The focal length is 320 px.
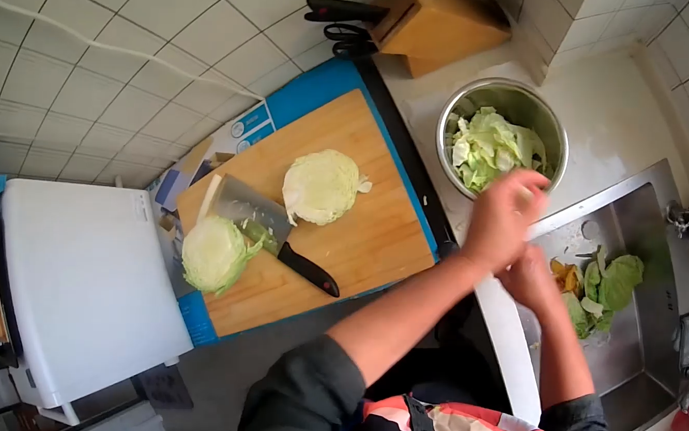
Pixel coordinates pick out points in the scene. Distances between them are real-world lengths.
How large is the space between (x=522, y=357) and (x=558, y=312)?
198 mm

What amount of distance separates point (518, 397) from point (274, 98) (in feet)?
2.358

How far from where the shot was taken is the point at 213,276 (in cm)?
49.8

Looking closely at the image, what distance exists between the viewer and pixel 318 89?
543 mm

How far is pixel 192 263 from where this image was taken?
0.511 m

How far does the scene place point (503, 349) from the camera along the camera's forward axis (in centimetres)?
46.1

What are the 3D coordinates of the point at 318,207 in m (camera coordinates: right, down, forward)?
(-0.038, -0.011, 0.461)

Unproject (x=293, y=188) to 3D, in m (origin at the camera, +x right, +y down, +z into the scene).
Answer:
(-0.076, -0.040, 0.471)

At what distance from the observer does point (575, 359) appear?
11.09 inches

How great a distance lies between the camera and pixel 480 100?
1.588 ft

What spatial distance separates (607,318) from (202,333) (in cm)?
93.2

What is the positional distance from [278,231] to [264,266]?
72 millimetres

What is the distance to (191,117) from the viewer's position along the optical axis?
54.1cm

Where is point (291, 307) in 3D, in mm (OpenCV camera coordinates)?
(-92, 157, 527)

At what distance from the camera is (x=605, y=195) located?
410 mm

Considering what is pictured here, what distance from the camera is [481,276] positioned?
0.277m

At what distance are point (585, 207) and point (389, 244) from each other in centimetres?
34.9

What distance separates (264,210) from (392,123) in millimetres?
263
